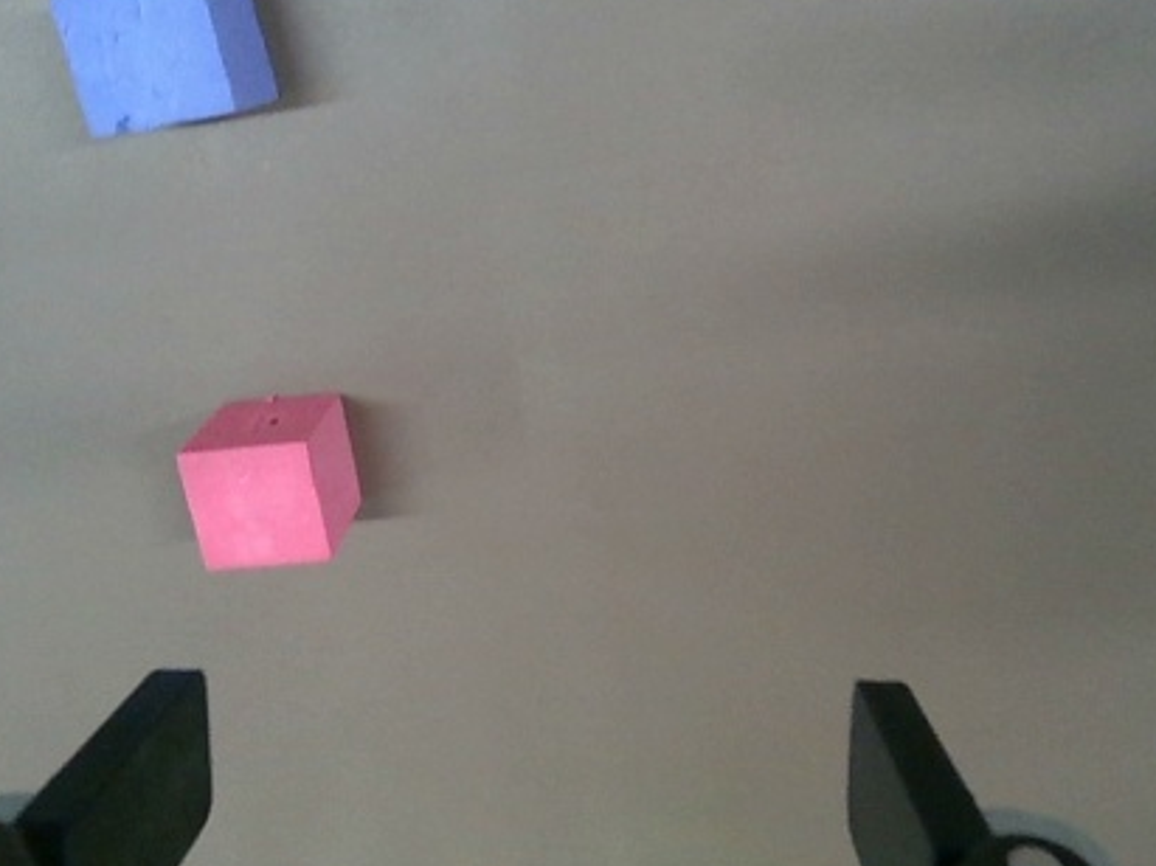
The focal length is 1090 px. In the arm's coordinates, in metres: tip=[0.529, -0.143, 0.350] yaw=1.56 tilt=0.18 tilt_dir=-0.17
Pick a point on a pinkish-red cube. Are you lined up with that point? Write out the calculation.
Pinkish-red cube: at (271, 479)
Where the gripper would land: (597, 262)
Offset right in the image ≈ -0.145 m
Offset up in the image ≈ -0.085 m
Image right, in the arm's axes = (cos(yaw), sin(yaw)) = (cos(1.56), sin(1.56)) = (0.011, 1.000)
Image up, in the arm's axes = (-sin(yaw), cos(yaw)) = (-1.000, 0.011)
Move = offset right × image right + offset up × image up = -0.145 × (0.011, 1.000) + (-0.085) × (-1.000, 0.011) = (0.083, -0.146) m
Goal = tip + move = (0.529, -0.143) + (0.083, -0.146) = (0.612, -0.289) m
Length of the move = √(0.083² + (-0.146)²) = 0.168 m
Lined up (within 0.02 m)? 0.168 ≥ 0.02, so no
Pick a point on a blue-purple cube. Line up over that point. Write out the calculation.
Blue-purple cube: at (161, 46)
Where the gripper would land: (597, 262)
Offset right in the image ≈ -0.168 m
Offset up in the image ≈ 0.103 m
Image right, in the arm's axes = (cos(yaw), sin(yaw)) = (cos(1.56), sin(1.56)) = (0.011, 1.000)
Image up, in the arm's axes = (-sin(yaw), cos(yaw)) = (-1.000, 0.011)
Move = offset right × image right + offset up × image up = -0.168 × (0.011, 1.000) + 0.103 × (-1.000, 0.011) = (-0.105, -0.167) m
Goal = tip + move = (0.529, -0.143) + (-0.105, -0.167) = (0.424, -0.310) m
Length of the move = √((-0.105)² + (-0.167)²) = 0.197 m
Lined up already (within 0.02 m)? 0.197 ≥ 0.02, so no
